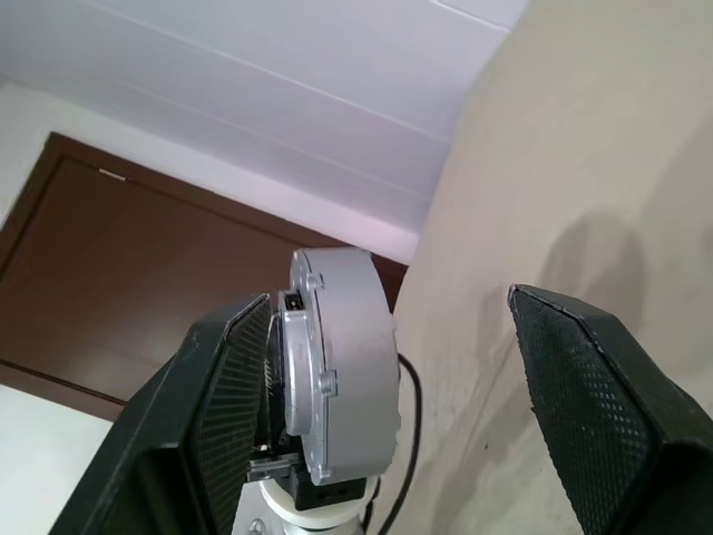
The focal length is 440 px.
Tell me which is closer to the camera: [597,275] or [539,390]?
[539,390]

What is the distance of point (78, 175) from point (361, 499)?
133.1cm

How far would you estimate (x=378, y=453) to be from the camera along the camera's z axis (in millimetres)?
136

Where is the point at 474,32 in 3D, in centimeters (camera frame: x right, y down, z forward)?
(19.4, -37.1, 68.9)

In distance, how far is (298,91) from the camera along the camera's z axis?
90.0cm

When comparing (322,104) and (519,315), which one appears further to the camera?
(322,104)

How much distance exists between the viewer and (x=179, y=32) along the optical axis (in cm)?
86.4

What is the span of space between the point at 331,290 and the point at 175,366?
2.67 inches

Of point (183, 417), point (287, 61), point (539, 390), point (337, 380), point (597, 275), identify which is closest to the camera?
point (183, 417)

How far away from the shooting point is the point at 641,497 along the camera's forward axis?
61 millimetres

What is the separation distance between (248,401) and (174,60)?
1017 millimetres

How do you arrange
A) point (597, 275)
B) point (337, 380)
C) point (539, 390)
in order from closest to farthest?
point (539, 390), point (337, 380), point (597, 275)

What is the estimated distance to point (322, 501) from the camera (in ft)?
0.630

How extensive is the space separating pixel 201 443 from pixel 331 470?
0.083 m

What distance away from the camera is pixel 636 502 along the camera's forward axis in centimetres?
6.2

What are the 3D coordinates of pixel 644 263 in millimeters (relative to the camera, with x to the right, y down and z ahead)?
(126, -2, 187)

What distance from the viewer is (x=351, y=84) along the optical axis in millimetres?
855

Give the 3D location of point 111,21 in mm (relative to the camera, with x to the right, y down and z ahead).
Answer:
(-486, -500, 884)

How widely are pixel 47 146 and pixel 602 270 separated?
57.22 inches

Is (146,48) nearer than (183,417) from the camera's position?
No

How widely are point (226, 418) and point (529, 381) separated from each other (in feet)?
0.214

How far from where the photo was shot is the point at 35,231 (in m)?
1.220

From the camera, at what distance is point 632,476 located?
0.202 ft
